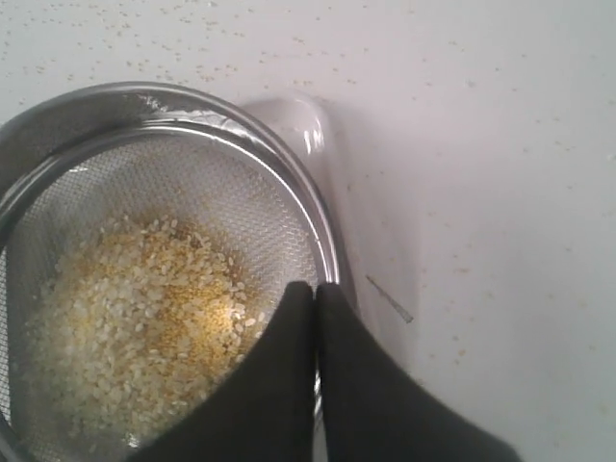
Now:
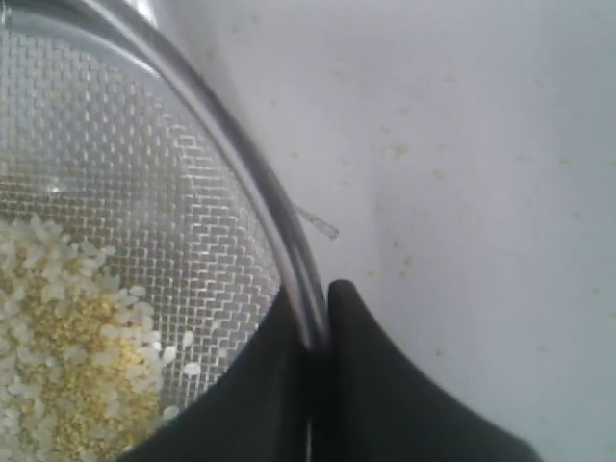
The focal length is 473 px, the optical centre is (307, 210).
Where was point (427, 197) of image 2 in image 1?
[482, 308]
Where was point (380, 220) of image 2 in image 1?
[445, 317]
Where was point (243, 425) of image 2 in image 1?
on the gripper
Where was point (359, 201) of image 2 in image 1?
[432, 300]
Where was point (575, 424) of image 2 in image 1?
out of view
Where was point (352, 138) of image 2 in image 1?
[433, 256]
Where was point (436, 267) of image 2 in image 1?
[482, 361]
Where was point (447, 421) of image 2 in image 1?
on the gripper
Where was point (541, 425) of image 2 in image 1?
out of view
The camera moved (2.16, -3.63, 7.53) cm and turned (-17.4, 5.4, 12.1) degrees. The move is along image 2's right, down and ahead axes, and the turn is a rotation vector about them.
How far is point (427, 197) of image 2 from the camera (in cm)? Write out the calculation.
Same point in image 1: (482, 308)
Lens distortion: small
With the camera's turn undone = (482, 308) rotated by (17.4, -5.4, -12.1) degrees = (433, 130)
Disparity in y = 130 − 197 = -67 px
Pixels from centre = 130 − 210 = -80 px
Depth = (focal length × move down − pixels from centre × move ahead) ÷ disparity = (473 × (-3.63) − (-80) × 7.53) ÷ (-67) = (-1716.99 − (-602.4)) ÷ (-67) = -1114.59 ÷ (-67) = 16.6 cm
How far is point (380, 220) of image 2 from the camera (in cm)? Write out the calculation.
Same point in image 1: (445, 317)
Lens distortion: small
With the camera's turn undone = (445, 317) rotated by (17.4, -5.4, -12.1) degrees = (400, 146)
Disparity in y = 146 − 220 = -74 px
Pixels from centre = 146 − 210 = -64 px
Depth = (focal length × move down − pixels from centre × move ahead) ÷ disparity = (473 × (-3.63) − (-64) × 7.53) ÷ (-74) = (-1716.99 − (-481.92)) ÷ (-74) = -1235.07 ÷ (-74) = 16.7 cm
